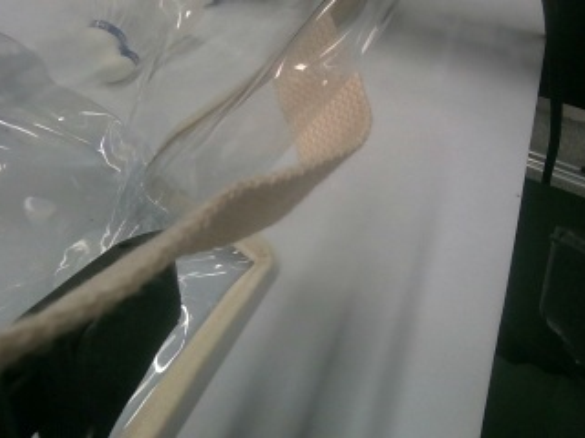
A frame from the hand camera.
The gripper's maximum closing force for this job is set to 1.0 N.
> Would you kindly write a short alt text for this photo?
Close-up of clear plastic with a beige woven strap on a white surface, with dark shapes at the edges.
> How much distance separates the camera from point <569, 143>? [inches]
49.9 in
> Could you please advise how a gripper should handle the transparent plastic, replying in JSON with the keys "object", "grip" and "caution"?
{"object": "transparent plastic", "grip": "gentle pinch on a loose fold", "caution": "move slowly, as it is flexible and its shiny reflections may make its edges hard to see"}
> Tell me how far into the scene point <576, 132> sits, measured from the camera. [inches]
51.5 in
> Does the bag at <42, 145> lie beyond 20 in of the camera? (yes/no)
no
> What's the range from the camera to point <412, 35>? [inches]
13.2 in
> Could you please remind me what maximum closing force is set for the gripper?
The gripper's maximum closing force is set to 1.0 N.
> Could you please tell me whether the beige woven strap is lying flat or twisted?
The beige woven strap is twisted and curves back on itself.
